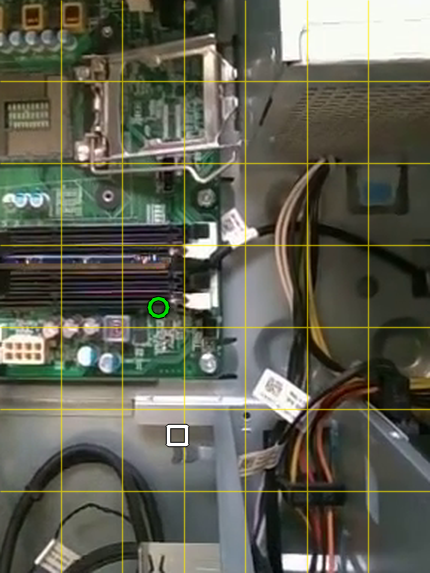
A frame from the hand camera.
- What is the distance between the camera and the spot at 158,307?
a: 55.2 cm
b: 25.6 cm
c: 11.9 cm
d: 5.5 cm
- b
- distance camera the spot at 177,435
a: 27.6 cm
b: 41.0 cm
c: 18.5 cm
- a
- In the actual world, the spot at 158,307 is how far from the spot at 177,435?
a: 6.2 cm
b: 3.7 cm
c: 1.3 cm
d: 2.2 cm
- a
